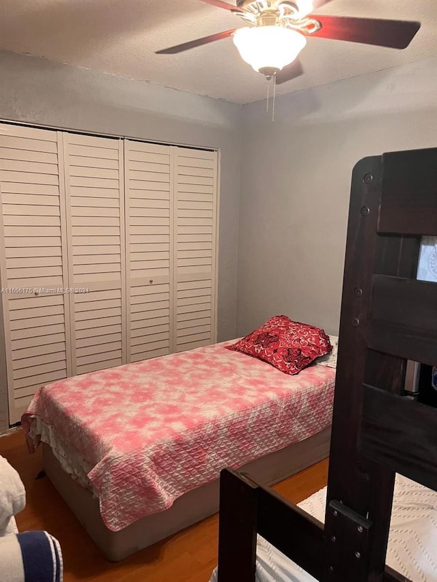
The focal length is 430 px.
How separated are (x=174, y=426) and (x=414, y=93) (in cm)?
244

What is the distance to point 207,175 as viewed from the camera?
3.69 metres

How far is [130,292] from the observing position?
3367 mm

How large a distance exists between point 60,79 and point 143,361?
1.93 metres

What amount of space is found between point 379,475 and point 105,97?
3022 mm

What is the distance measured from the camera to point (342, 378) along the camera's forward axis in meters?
0.78

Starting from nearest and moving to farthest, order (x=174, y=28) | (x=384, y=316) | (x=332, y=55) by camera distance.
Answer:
(x=384, y=316)
(x=174, y=28)
(x=332, y=55)

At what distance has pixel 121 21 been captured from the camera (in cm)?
211

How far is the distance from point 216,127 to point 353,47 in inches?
57.5

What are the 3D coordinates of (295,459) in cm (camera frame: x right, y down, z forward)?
(46, 100, 253)

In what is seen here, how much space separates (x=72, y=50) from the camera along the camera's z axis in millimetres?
2547

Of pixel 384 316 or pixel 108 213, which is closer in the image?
pixel 384 316

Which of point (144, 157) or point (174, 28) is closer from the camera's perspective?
point (174, 28)

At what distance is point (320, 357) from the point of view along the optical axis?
290 centimetres

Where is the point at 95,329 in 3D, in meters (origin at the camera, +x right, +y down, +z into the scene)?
(-0.93, 0.29, 3.24)

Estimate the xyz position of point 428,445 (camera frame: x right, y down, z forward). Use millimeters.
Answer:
(333, 245, 680)

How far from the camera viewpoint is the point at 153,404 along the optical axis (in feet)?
7.19

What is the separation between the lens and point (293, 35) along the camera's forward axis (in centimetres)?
165

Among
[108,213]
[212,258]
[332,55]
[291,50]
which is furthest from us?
[212,258]

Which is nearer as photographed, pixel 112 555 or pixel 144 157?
pixel 112 555

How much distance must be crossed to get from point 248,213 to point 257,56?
2222mm

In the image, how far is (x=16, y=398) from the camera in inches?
115

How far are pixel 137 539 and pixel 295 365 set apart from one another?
4.41 ft
